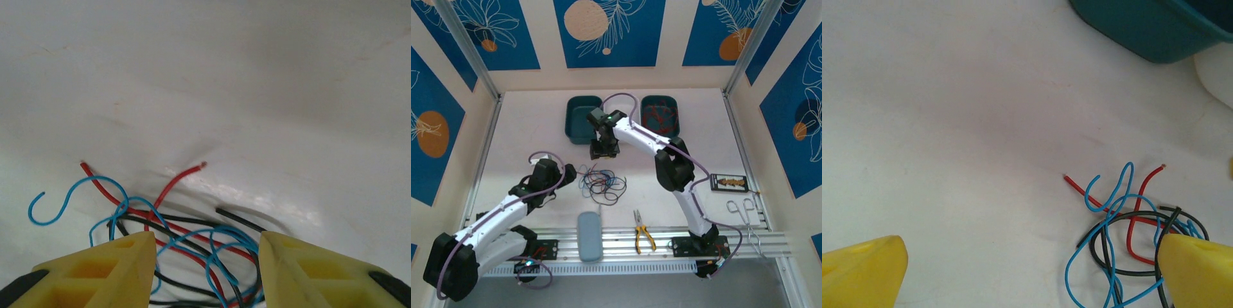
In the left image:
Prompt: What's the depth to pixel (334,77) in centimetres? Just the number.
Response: 11.3

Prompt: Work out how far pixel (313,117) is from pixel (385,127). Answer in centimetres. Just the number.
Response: 3.2

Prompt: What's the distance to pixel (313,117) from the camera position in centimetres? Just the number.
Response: 12.2

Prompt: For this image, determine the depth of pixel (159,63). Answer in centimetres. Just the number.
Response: 13.2

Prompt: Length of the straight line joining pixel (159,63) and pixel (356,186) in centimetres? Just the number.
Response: 12.0

